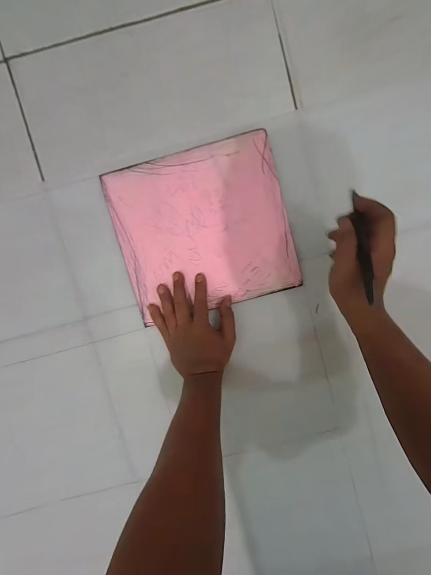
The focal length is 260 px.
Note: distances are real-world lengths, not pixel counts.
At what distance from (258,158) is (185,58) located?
190mm

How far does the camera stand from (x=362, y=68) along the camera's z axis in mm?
370

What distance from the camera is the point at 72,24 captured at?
39.8 centimetres

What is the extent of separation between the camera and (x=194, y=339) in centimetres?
36.5

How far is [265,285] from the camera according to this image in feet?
1.30

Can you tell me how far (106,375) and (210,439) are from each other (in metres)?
0.21

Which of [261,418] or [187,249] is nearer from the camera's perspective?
[187,249]

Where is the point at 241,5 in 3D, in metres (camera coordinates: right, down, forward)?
(0.039, -0.416, 0.377)

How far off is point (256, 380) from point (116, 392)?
0.773 feet

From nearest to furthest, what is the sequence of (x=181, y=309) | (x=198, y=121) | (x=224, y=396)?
1. (x=181, y=309)
2. (x=198, y=121)
3. (x=224, y=396)

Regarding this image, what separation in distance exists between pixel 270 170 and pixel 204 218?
12.0cm

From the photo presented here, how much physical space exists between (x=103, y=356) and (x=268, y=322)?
28.0 centimetres

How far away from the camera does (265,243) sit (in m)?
0.39

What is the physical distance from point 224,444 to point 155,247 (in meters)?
0.34

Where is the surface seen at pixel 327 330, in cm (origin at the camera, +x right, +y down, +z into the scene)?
(17.6, 6.8, 40.4)

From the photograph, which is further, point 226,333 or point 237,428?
point 237,428

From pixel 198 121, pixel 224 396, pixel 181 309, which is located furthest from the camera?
pixel 224 396

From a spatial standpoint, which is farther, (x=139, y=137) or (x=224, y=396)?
(x=224, y=396)

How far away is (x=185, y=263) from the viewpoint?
15.53 inches

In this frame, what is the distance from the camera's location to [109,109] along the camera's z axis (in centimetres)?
39.2

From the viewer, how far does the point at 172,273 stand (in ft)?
1.30

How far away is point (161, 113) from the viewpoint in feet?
1.32

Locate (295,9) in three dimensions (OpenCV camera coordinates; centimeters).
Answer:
(11.5, -39.8, 36.6)
